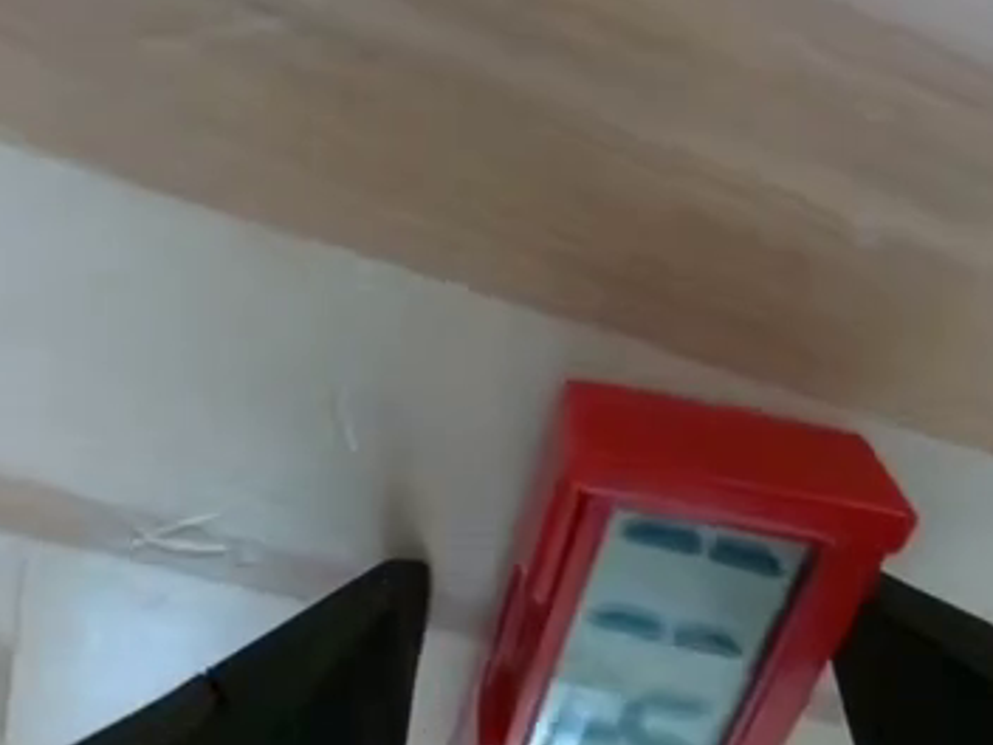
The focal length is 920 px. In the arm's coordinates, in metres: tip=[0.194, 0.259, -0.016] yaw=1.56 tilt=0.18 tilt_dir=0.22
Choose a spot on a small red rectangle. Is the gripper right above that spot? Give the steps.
Small red rectangle: pixel (675, 636)
Going straight down, the gripper lands at: (625, 599)
Error right in the image: about 0.002 m
Error up in the image: about 0.011 m, after correcting for the viewing angle (in raw pixels, the point is below the landing spot)
Image right, in the arm's axes = (cos(yaw), sin(yaw)) = (cos(1.56), sin(1.56)) = (0.011, 1.000)
Image up, in the arm's axes = (-sin(yaw), cos(yaw)) = (-1.000, 0.011)
Move = error right * image right + error up * image up = 0.002 * (0.011, 1.000) + 0.011 * (-1.000, 0.011) = (-0.011, 0.002) m
Goal = tip + move = (0.194, 0.259) + (-0.011, 0.002) = (0.183, 0.261) m
Length of the move = sqrt((-0.011)^2 + 0.002^2) = 0.011 m
Lined up (within 0.02 m)? 0.011 < 0.02, so yes
